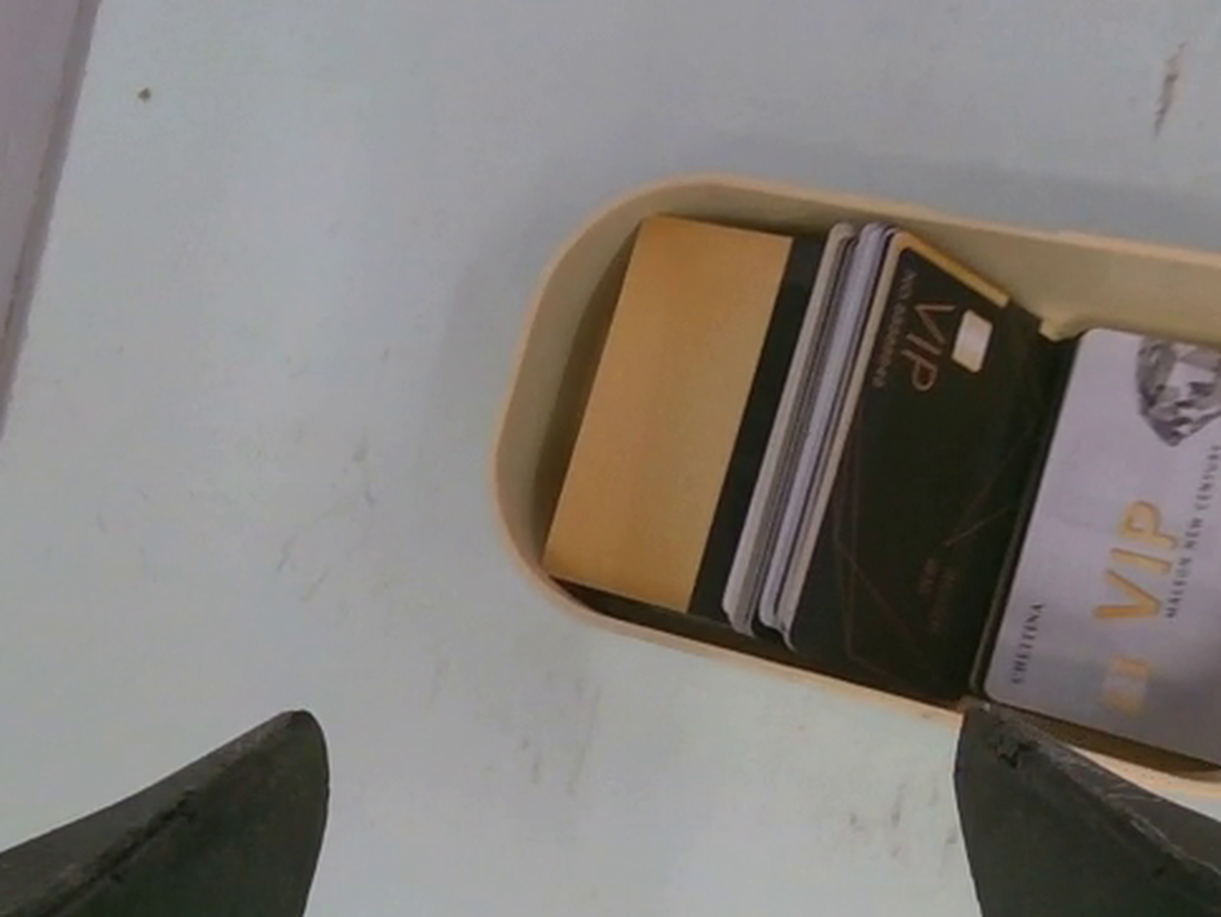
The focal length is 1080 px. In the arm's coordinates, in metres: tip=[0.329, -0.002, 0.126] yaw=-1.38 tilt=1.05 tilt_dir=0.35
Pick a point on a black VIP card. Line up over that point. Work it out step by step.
Black VIP card: at (953, 395)
Where the gripper would land: (769, 747)
Error right in the image ~ 0.046 m
Error up in the image ~ 0.074 m
Image right, in the arm's axes = (cos(yaw), sin(yaw)) = (cos(-1.38), sin(-1.38)) = (0.190, -0.982)
Image up, in the arm's axes = (-sin(yaw), cos(yaw)) = (0.982, 0.190)
Move = error right * image right + error up * image up = 0.046 * (0.190, -0.982) + 0.074 * (0.982, 0.190) = (0.081, -0.031) m
Goal = tip + move = (0.329, -0.002) + (0.081, -0.031) = (0.410, -0.033) m
Distance to move = sqrt(0.081**2 + (-0.031)**2) = 0.087 m
Lined up already (within 0.02 m)? 0.087 >= 0.02, so no
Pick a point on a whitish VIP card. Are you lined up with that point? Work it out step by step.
Whitish VIP card: at (1136, 639)
Where the gripper would land: (769, 747)
Error right in the image ~ 0.082 m
Error up in the image ~ 0.022 m
Image right, in the arm's axes = (cos(yaw), sin(yaw)) = (cos(-1.38), sin(-1.38)) = (0.190, -0.982)
Image up, in the arm's axes = (-sin(yaw), cos(yaw)) = (0.982, 0.190)
Move = error right * image right + error up * image up = 0.082 * (0.190, -0.982) + 0.022 * (0.982, 0.190) = (0.037, -0.076) m
Goal = tip + move = (0.329, -0.002) + (0.037, -0.076) = (0.366, -0.078) m
Distance to move = sqrt(0.037**2 + (-0.076)**2) = 0.085 m
Lined up (within 0.02 m)? 0.085 >= 0.02, so no
